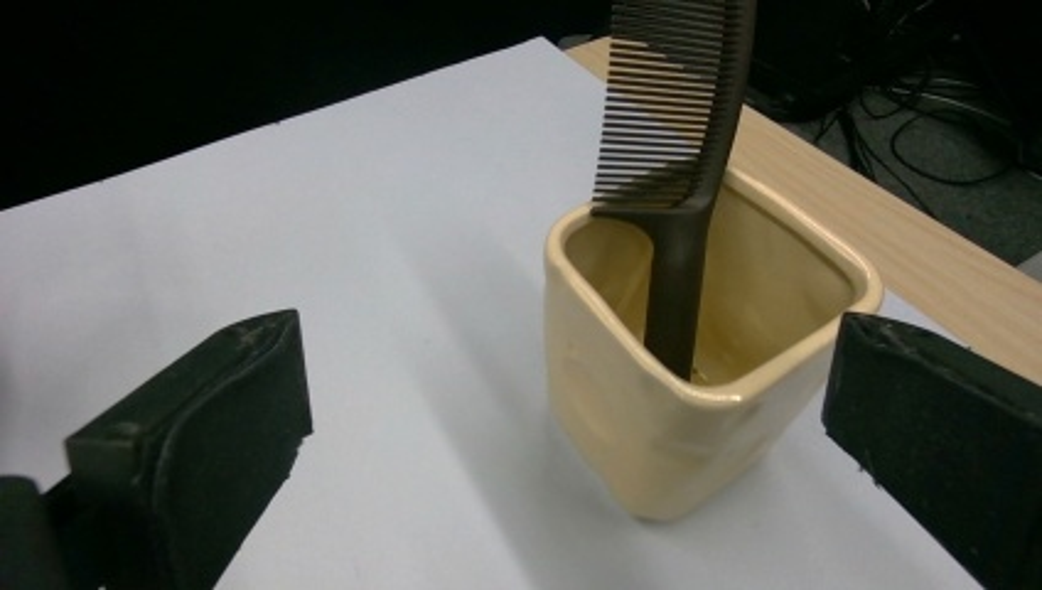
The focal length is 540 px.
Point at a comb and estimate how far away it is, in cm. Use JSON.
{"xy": [681, 43], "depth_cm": 17.2}
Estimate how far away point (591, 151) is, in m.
0.378
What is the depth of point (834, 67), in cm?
145.2
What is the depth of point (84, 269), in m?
0.327
